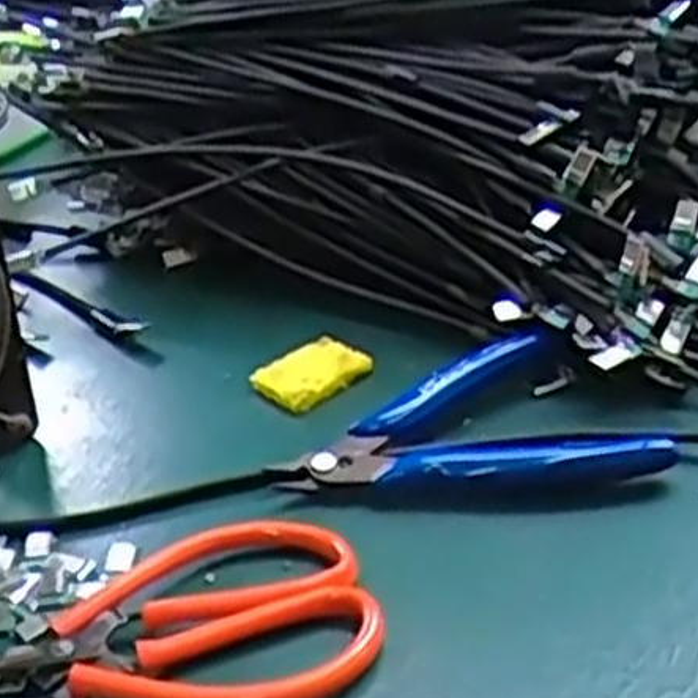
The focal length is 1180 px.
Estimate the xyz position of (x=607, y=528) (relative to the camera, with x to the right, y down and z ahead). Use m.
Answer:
(0.075, 0.052, 0.350)

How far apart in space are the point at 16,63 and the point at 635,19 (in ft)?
0.99

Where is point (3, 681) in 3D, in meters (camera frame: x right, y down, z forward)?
(-0.091, 0.087, 0.314)

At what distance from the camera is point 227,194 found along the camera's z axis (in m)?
0.52

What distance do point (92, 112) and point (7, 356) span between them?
0.596 ft

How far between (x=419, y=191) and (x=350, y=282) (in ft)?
0.17

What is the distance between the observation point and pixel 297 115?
507 mm

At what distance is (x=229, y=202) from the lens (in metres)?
0.52

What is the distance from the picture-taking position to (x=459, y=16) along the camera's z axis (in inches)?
18.59

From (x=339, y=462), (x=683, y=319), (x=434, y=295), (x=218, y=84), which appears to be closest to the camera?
(x=339, y=462)

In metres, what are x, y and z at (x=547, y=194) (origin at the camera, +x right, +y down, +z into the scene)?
(0.074, -0.058, 0.440)

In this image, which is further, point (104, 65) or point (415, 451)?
point (104, 65)

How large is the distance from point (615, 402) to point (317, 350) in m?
0.11

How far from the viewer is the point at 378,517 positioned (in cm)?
36.3

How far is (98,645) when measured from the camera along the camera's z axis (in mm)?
318

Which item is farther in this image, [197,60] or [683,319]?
[197,60]

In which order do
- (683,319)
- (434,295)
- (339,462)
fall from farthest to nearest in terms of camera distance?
1. (434,295)
2. (683,319)
3. (339,462)

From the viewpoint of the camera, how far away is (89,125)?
0.55 m

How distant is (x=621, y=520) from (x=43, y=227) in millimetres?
337

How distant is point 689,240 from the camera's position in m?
0.42

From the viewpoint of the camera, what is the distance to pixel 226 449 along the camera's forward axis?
0.45 m

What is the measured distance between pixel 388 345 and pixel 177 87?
168 millimetres

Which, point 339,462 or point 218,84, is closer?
point 339,462
